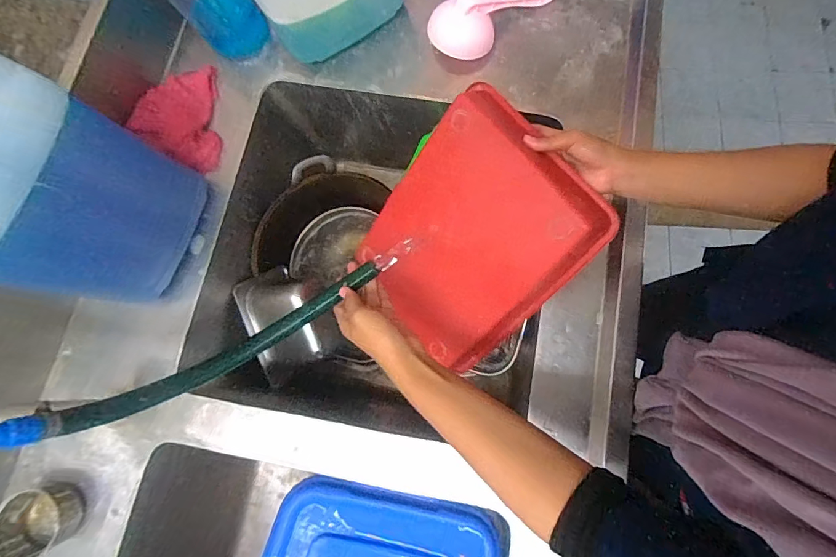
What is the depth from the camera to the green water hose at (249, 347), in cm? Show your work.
Edge pixels: (49, 432), (392, 265)
Physical size parallel to the image plane ~ 41.1 cm
Size in the image = sqrt((392 - 49)**2 + (432 - 265)**2) = 381 px
Focal length ~ 430 px
Distance from the camera = focal length * physical size / size in the image = 430 * 41.1 / 381 = 46.4 cm
